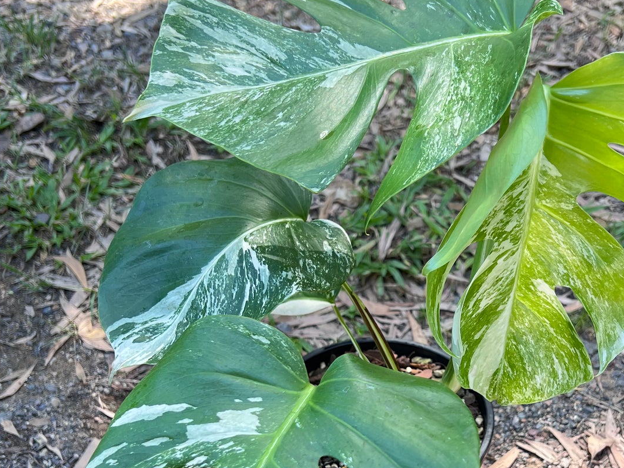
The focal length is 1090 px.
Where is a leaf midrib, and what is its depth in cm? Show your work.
Pixel: (323, 74)
Edge pixels: (126, 118), (523, 29)
Size in pixels = √((523 − 126)² + (118 − 29)²) = 407 px
Real size ≈ 30.1 cm
Depth = focal length × real size ÷ size in pixels = 1090 × 30.1 ÷ 407 = 80.6 cm
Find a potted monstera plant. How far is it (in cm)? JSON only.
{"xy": [357, 407], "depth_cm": 73.0}
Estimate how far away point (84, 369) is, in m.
1.193
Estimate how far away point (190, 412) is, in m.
0.727
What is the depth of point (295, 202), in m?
0.933
